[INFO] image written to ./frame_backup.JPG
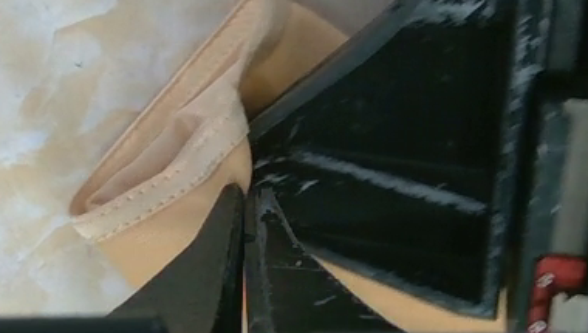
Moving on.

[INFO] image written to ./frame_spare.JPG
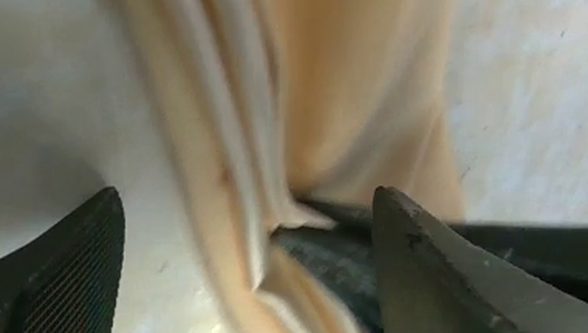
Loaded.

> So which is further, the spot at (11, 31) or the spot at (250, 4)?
The spot at (250, 4) sits farther back.
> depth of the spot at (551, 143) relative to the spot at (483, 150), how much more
About 4.5 cm.
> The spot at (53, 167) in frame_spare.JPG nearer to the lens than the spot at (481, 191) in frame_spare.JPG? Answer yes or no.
Yes.
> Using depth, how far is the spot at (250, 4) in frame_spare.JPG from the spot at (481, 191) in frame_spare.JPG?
Around 17.7 cm.
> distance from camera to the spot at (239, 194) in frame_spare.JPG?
It's 16.5 cm away.
